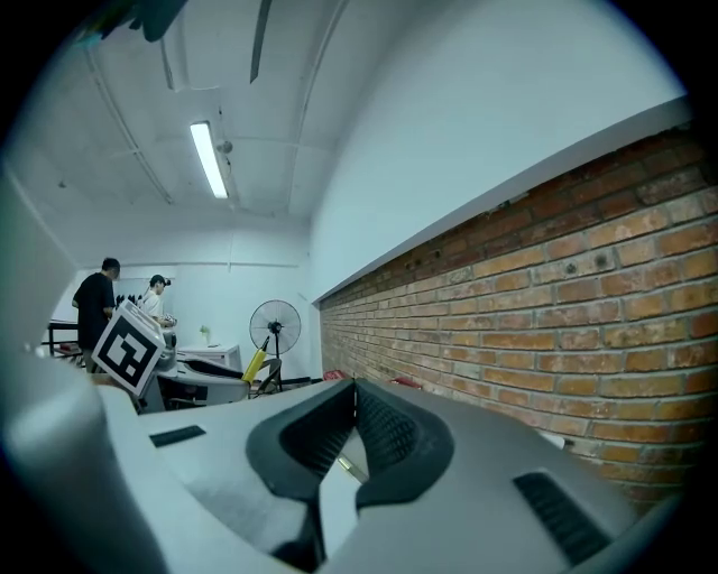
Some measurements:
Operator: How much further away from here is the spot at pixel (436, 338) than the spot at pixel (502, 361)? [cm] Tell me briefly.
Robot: Close to 25.0 centimeters.
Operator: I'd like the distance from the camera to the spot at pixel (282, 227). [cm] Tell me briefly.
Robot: 285.7 centimeters.
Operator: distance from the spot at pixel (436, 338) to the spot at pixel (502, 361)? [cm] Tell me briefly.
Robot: Approximately 27.5 centimeters.
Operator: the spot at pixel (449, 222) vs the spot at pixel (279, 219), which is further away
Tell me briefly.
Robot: It's the spot at pixel (279, 219).
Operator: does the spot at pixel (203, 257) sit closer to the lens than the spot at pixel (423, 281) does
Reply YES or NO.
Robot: NO.
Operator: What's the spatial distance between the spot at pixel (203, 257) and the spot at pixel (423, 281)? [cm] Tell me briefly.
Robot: Somewhere around 335.0 centimeters.
